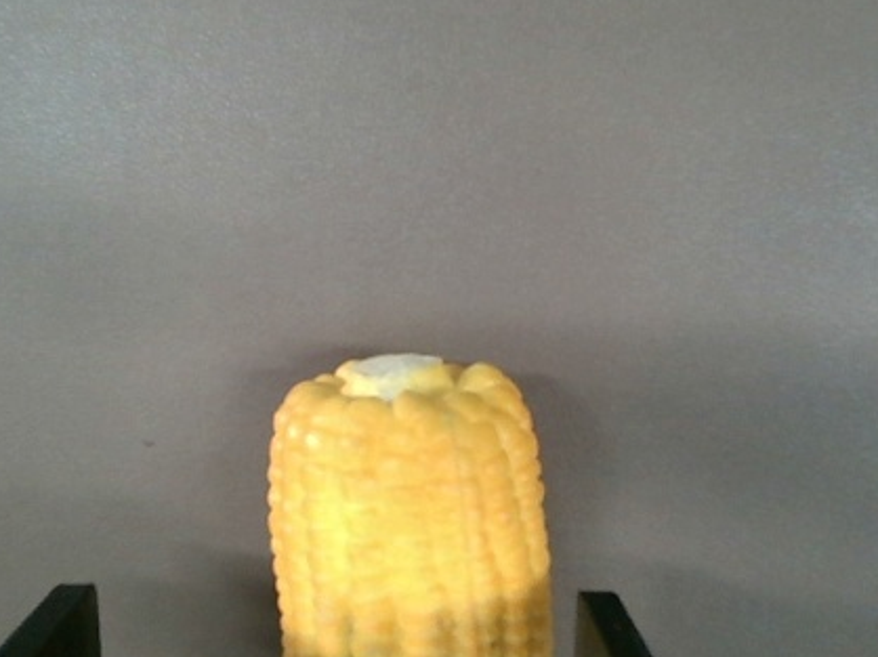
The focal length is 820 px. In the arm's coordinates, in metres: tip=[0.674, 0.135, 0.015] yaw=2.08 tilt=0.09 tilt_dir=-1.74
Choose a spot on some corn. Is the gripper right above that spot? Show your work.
Corn: pixel (408, 584)
Where the gripper would land: (344, 609)
Gap right in the image ~ 0.014 m
Gap up in the image ~ 0.017 m
Image right, in the arm's axes = (cos(yaw), sin(yaw)) = (cos(2.08), sin(2.08)) = (-0.487, 0.873)
Image up, in the arm's axes = (-sin(yaw), cos(yaw)) = (-0.873, -0.487)
Move = gap right * image right + gap up * image up = 0.014 * (-0.487, 0.873) + 0.017 * (-0.873, -0.487) = (-0.022, 0.004) m
Target = tip + move = (0.674, 0.135) + (-0.022, 0.004) = (0.652, 0.139) m
Distance to move = sqrt((-0.022)**2 + 0.004**2) = 0.022 m
Lined up (within 0.02 m)? 0.022 >= 0.02, so no
